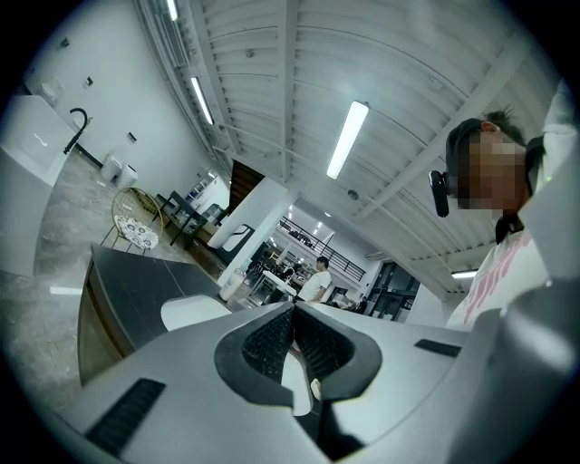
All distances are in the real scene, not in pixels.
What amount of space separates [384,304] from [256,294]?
18.924 feet

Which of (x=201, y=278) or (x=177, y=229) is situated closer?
(x=201, y=278)

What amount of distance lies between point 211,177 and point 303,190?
11.088ft

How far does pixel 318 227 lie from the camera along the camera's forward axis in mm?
5215

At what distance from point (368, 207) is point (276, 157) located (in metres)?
2.225

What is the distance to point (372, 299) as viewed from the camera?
5849 mm

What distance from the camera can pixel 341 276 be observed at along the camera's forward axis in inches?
228.83

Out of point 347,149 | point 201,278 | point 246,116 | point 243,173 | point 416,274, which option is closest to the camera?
point 201,278

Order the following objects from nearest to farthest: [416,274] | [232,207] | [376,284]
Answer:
1. [416,274]
2. [232,207]
3. [376,284]

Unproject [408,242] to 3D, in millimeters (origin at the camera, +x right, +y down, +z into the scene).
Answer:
(2475, 190, 2398)

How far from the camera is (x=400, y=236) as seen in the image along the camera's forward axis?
2.470 metres

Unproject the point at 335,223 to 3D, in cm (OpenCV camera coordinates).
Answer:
(154.2, -35.7, 467.6)

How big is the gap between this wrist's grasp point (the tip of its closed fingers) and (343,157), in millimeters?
1912

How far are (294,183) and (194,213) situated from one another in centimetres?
226.9

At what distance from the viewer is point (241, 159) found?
3.326 m

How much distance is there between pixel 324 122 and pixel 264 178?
233.7 cm

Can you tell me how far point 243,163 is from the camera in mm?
3455

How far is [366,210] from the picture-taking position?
2.315 metres

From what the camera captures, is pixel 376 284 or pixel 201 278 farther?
pixel 376 284

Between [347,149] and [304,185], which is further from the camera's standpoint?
[304,185]

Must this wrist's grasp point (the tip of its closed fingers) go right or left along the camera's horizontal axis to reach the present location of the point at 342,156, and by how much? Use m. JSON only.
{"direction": "right", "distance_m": 0.639}

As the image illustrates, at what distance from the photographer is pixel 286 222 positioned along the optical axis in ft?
18.190

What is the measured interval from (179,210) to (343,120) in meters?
3.771

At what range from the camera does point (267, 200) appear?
3.545 meters

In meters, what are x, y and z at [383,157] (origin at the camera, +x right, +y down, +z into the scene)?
(1.219, -1.015, 1.479)

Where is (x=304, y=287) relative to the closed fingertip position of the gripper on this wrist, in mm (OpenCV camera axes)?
(199, 875, 2132)

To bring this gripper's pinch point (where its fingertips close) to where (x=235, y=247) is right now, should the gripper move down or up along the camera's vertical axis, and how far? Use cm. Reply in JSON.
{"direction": "down", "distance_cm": 27.9}
